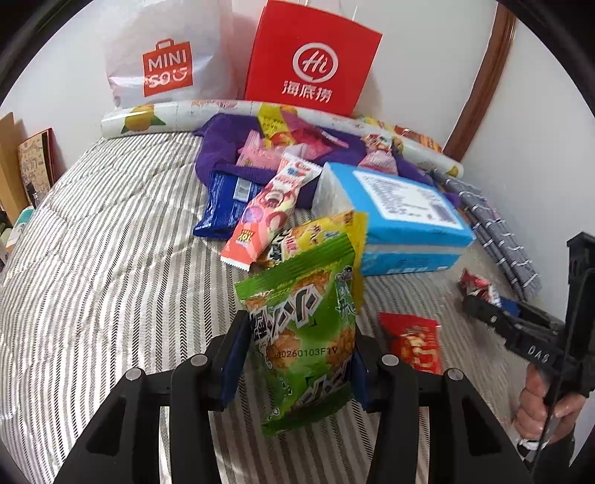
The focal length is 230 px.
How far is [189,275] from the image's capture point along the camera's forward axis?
0.151 metres

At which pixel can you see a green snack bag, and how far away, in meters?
(305, 332), 0.087 meters

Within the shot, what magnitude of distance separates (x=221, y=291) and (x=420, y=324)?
14.5 cm

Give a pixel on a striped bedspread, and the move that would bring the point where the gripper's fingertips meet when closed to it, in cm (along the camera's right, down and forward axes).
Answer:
(111, 261), offset (-14.3, -3.2, 0.8)

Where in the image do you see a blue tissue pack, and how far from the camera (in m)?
[402, 216], 0.157 m

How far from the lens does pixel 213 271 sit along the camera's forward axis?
0.158 metres

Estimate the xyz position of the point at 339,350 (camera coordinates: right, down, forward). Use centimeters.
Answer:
(1.8, 3.6, 8.4)

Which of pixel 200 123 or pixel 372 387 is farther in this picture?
pixel 200 123

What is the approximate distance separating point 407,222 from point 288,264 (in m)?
0.109

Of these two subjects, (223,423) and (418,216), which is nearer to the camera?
(223,423)

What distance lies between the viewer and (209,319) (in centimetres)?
13.2

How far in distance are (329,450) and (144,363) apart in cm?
11.7

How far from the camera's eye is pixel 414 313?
0.172m

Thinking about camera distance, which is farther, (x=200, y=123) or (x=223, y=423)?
(x=200, y=123)

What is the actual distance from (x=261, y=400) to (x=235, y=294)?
71 millimetres

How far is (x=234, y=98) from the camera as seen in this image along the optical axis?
36.0cm

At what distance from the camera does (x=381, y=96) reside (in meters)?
0.468

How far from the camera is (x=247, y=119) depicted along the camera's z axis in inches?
12.48

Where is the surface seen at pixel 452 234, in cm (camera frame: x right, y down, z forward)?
(14.6, -2.2, 17.2)

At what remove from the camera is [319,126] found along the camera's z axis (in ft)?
1.164
